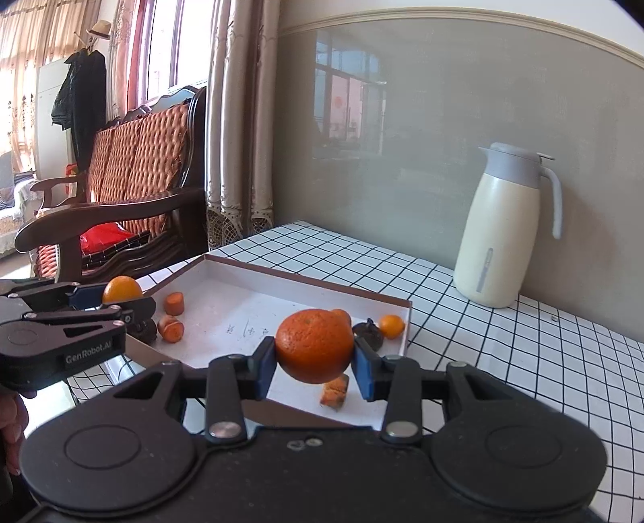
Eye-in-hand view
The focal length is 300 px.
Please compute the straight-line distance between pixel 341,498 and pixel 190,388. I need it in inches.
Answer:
2.5
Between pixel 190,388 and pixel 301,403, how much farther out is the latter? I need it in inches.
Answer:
7.8
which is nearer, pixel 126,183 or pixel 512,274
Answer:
pixel 512,274
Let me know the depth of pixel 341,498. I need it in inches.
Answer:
1.6
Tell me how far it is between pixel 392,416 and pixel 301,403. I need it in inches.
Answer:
9.6
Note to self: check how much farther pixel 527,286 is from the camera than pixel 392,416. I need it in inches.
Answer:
17.7
